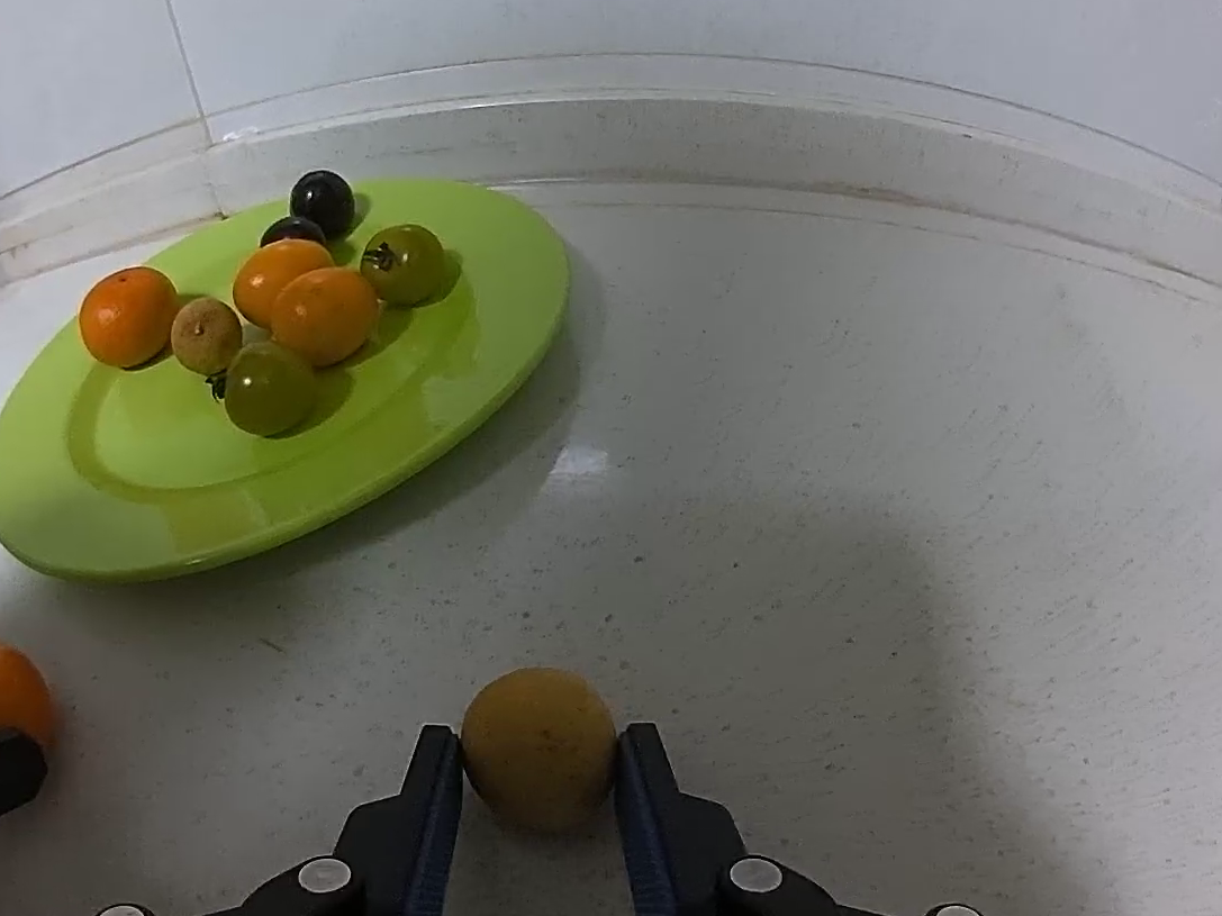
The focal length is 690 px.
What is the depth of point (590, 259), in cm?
24.3
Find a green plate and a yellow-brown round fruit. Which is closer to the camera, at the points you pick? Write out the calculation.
Green plate: at (100, 517), depth: about 16.8 cm
Yellow-brown round fruit: at (539, 745), depth: about 10.8 cm
Depths: 10.8 < 16.8
Closer to the camera: yellow-brown round fruit
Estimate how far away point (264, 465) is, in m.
0.182
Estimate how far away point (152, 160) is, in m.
0.301
